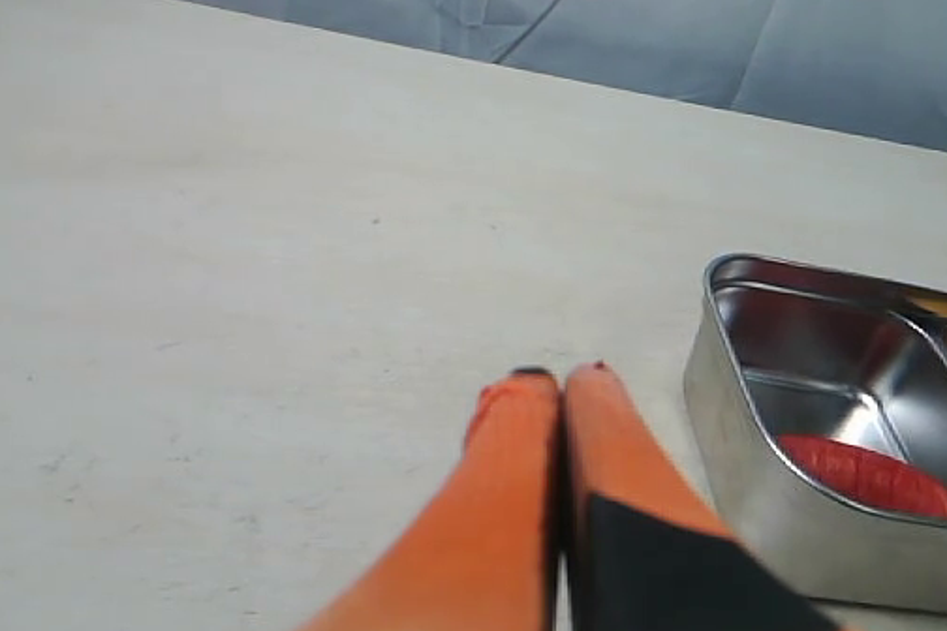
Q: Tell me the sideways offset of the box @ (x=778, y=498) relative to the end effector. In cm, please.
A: right by 8.0
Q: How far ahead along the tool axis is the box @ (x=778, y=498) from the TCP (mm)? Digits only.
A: 171
